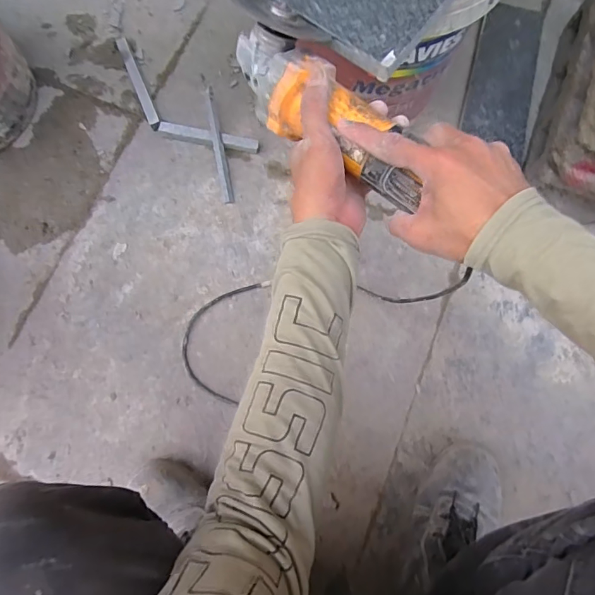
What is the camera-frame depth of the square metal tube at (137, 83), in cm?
75.8
